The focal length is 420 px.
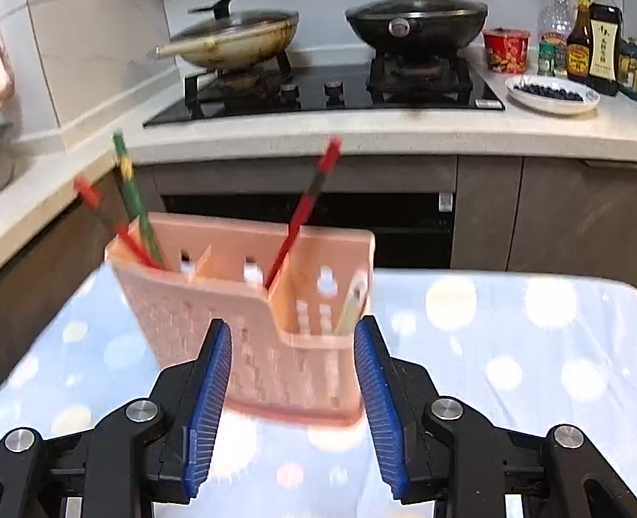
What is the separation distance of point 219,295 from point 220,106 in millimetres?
729

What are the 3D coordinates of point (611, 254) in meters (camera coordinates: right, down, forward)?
(0.606, 0.004, 0.709)

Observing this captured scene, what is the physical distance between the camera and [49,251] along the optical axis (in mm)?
627

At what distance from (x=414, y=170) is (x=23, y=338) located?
73.4 cm

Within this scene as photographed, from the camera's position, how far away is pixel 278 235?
0.286 metres

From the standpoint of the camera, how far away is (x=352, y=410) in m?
0.307

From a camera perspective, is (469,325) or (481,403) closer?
(481,403)

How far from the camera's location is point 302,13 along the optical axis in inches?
41.63

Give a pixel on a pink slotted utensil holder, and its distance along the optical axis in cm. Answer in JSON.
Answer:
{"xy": [248, 341], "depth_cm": 26.6}

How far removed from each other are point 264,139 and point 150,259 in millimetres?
447

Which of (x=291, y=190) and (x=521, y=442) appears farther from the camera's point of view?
(x=291, y=190)

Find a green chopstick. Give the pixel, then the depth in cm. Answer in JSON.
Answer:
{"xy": [133, 192], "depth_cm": 30.2}

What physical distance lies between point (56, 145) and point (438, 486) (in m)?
0.979

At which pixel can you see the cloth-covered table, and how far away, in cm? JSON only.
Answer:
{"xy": [559, 383], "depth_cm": 31.4}

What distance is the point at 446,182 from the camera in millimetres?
696

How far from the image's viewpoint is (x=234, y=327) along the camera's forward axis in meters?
0.258

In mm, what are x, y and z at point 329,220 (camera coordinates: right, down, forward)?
(22, -73, 792)

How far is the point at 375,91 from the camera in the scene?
821 mm

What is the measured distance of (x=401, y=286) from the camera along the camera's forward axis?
410 millimetres

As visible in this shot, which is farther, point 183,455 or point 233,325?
point 233,325

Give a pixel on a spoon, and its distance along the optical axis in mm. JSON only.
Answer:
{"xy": [350, 308], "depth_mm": 294}
